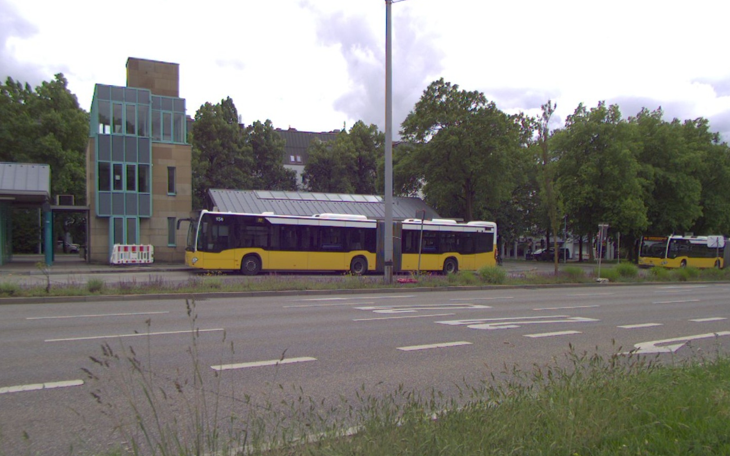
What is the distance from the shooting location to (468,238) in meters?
32.3

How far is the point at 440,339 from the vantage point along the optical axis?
8.81 metres

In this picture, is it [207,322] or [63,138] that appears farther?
[63,138]

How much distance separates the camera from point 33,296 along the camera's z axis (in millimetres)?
13058

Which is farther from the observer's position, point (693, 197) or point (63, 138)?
point (693, 197)

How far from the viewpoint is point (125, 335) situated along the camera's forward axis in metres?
8.36

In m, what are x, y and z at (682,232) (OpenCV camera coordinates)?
(30.34, 0.54, 54.58)

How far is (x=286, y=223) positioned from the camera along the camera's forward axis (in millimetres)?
28602

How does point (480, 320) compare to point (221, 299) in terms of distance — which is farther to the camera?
point (221, 299)

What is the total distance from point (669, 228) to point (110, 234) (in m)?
55.7

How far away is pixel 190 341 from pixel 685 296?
17.7 m

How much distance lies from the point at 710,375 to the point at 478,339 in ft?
12.1

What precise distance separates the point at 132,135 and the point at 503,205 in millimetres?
41335

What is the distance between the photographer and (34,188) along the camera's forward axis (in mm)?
21584

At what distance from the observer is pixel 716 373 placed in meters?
5.63

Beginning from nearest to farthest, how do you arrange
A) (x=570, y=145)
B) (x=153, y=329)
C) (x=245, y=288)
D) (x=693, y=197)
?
(x=153, y=329), (x=245, y=288), (x=570, y=145), (x=693, y=197)

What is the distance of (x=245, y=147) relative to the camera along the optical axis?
5497cm

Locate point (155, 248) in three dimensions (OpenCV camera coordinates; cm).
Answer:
(-1127, 106, 2762)

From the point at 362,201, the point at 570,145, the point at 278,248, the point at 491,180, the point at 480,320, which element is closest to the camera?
the point at 480,320

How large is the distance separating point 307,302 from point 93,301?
554cm

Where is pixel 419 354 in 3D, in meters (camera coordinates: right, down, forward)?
(0.76, 1.71, 7.54)

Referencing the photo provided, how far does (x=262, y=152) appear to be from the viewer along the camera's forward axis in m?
57.1

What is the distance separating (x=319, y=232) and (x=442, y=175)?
15438 millimetres
